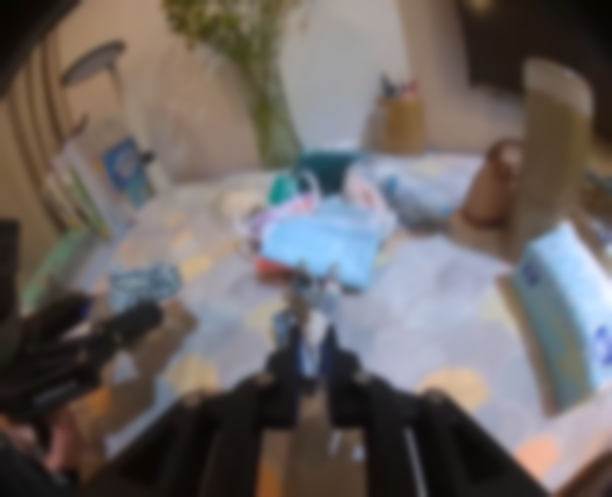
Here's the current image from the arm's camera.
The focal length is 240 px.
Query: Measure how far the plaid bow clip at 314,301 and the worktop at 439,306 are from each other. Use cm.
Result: 11.1 centimetres
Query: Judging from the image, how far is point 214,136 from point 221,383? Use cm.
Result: 52.8 centimetres
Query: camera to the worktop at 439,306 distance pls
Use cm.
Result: 16.3 centimetres
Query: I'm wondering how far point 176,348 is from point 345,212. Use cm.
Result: 19.7 centimetres
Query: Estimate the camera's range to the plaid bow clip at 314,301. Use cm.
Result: 11.5 centimetres
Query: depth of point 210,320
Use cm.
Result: 20.2 centimetres
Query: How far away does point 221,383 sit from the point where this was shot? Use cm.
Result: 15.5 centimetres
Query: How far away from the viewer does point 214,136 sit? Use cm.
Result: 46.0 centimetres
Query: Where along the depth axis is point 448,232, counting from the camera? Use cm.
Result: 21.5 centimetres
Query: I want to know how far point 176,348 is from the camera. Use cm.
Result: 18.5 centimetres
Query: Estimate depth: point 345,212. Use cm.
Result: 19.4 centimetres
